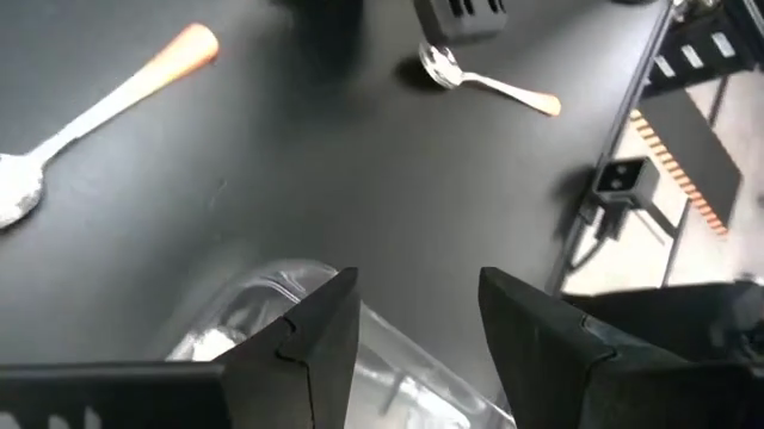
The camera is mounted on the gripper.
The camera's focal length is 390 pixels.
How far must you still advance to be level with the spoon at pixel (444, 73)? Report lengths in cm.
23.7 cm
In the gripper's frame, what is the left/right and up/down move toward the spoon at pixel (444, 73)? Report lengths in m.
right 0.037 m, up 0.059 m
